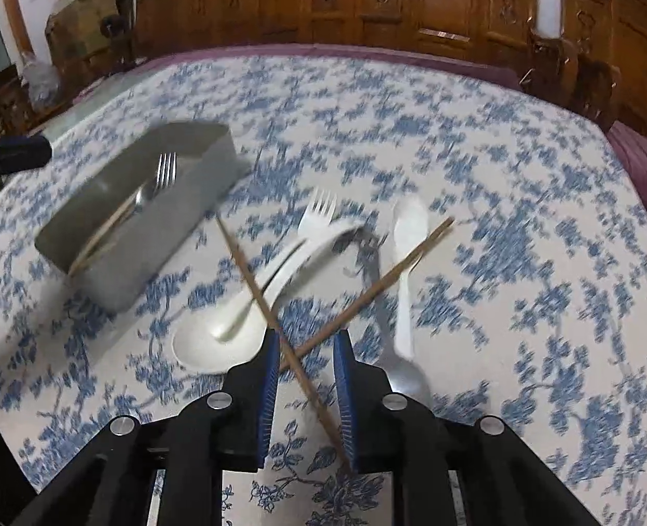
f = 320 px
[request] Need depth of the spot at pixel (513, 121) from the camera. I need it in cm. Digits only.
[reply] 39.3
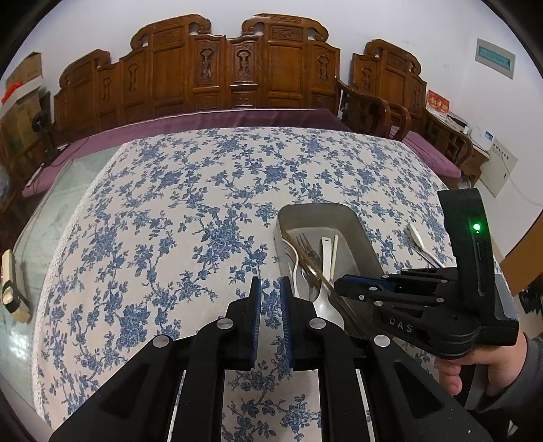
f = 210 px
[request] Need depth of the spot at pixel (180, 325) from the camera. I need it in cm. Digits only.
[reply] 22.5
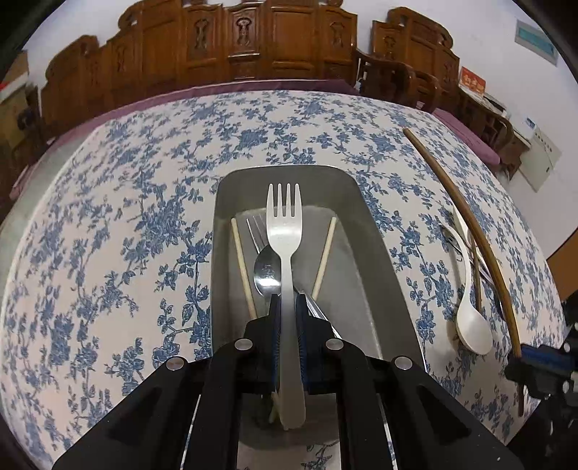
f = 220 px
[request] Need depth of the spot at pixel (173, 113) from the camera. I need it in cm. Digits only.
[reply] 39.1
